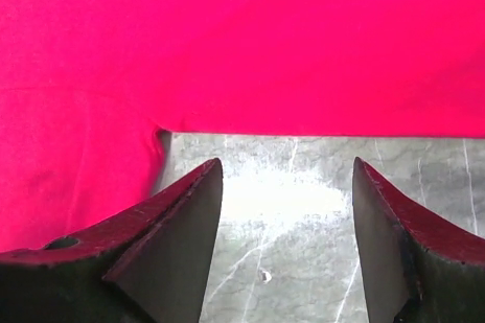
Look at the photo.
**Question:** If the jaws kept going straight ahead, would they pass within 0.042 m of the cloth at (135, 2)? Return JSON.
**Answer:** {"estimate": false}

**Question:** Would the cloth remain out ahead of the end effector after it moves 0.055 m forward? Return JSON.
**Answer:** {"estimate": true}

